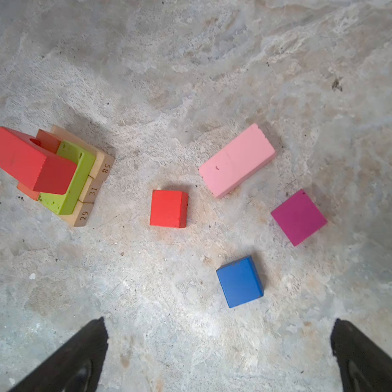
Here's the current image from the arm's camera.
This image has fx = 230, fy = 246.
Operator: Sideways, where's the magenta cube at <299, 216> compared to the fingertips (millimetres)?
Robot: 63 millimetres right
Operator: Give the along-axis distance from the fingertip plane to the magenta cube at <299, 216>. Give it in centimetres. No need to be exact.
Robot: 9 centimetres
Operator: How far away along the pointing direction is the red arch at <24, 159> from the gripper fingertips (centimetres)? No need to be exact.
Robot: 12 centimetres
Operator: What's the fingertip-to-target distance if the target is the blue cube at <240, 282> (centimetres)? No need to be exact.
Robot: 9 centimetres
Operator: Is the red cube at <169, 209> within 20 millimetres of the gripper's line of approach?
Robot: no
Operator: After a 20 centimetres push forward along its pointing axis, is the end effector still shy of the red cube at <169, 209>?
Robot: no
